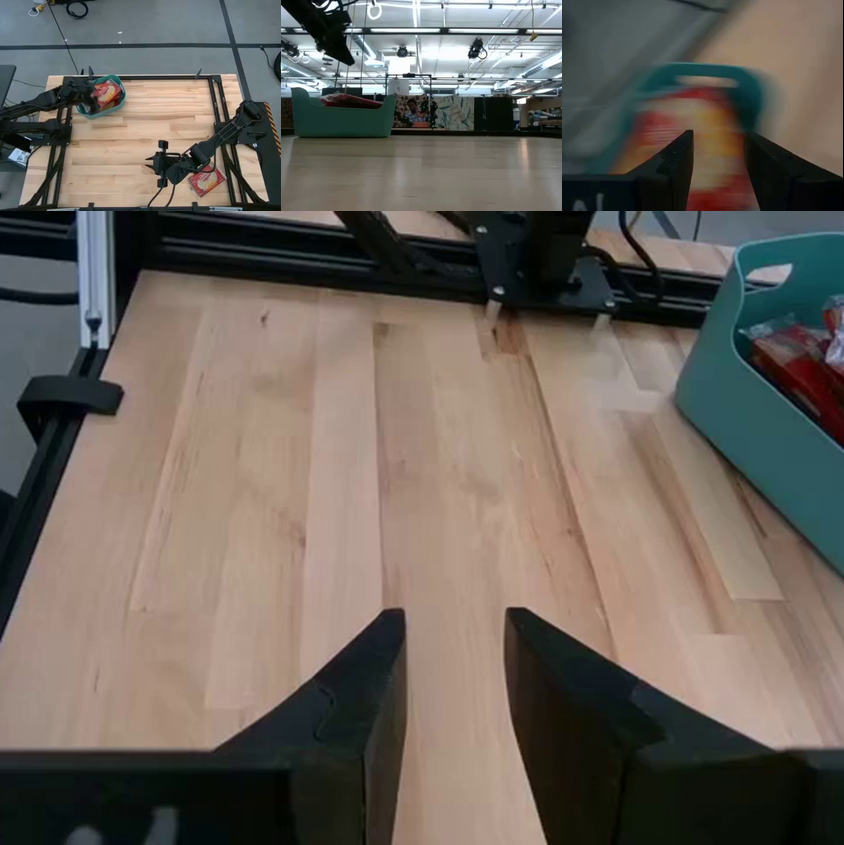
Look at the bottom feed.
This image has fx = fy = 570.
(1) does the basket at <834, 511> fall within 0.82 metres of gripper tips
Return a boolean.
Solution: true
